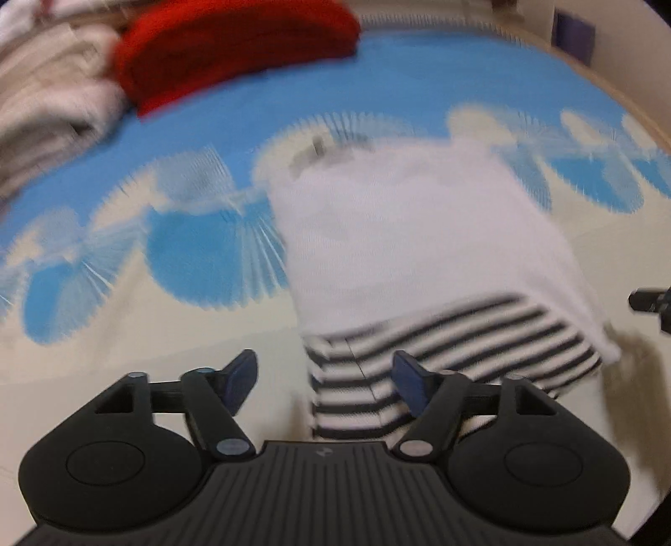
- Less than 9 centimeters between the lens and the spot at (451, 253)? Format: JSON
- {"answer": false}
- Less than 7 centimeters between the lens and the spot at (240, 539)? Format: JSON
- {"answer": true}
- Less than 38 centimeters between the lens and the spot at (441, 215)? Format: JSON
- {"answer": true}
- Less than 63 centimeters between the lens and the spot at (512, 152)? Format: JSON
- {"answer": true}
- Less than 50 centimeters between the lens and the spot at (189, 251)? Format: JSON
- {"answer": true}
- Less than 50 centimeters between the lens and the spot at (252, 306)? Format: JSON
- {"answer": true}
